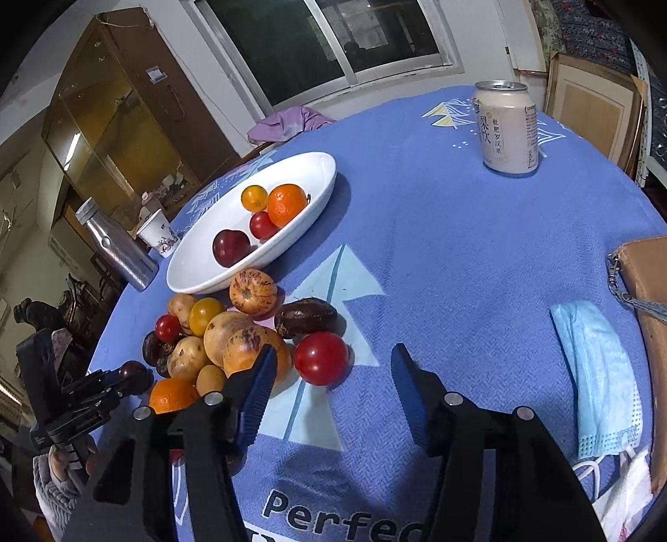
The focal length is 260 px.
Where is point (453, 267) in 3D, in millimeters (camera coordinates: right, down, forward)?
(81, -11, 163)

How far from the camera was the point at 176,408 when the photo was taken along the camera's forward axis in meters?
0.14

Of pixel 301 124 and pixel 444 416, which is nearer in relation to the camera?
pixel 444 416

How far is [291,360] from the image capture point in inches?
6.34

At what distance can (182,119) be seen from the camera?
3.163 ft

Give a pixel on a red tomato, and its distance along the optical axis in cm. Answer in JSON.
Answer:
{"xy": [321, 357], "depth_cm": 13.4}

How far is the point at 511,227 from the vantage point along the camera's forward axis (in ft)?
0.52

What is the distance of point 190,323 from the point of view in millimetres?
203

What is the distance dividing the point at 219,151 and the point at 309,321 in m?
1.50

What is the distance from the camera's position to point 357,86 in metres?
1.07

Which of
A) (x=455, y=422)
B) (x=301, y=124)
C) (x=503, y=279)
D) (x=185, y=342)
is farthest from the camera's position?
(x=301, y=124)

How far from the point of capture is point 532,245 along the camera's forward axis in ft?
0.46

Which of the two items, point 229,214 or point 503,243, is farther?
point 229,214

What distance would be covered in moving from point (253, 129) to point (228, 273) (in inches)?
45.48

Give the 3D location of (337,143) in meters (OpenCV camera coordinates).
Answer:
(0.003, -0.254, 0.413)

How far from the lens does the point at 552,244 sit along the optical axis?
131 mm

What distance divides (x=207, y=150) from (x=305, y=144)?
103.8 cm

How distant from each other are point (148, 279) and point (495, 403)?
1.789ft
